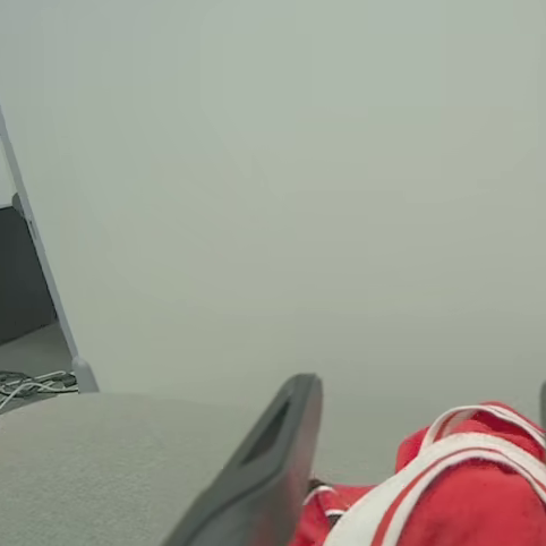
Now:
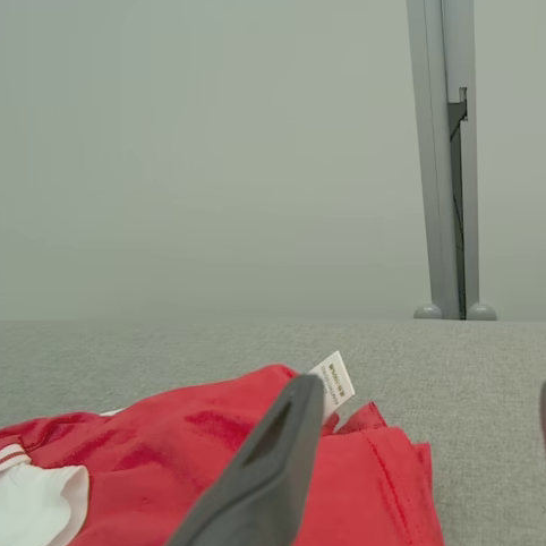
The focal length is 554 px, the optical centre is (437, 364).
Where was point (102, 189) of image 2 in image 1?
[287, 280]
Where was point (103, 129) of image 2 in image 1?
[297, 228]
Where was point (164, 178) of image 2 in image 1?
[344, 275]
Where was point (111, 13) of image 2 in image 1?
[320, 128]
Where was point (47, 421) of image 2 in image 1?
out of view
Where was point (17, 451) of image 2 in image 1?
out of view
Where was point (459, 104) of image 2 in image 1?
out of view
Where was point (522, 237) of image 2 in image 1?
out of view
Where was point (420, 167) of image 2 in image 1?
out of view
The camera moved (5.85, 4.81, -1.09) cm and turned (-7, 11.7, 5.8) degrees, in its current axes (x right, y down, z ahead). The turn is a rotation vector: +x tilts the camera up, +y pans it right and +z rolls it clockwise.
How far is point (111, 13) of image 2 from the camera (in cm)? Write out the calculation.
In image 1: (320, 128)
Lens distortion: too large to triangulate
Estimated depth ~ 60.6 cm
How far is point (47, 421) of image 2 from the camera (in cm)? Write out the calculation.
In image 1: out of view, so can't triangulate
Estimated depth ~ 28.9 cm
